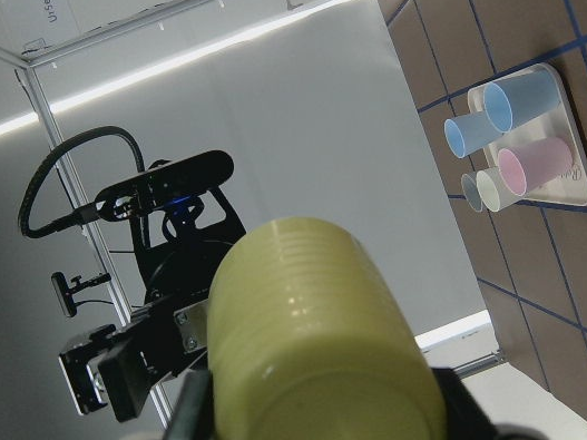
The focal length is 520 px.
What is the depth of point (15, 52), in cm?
129.4
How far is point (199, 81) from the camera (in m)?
2.54
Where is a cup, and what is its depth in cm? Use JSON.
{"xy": [528, 166], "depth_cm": 76.3}
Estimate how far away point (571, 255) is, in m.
0.88
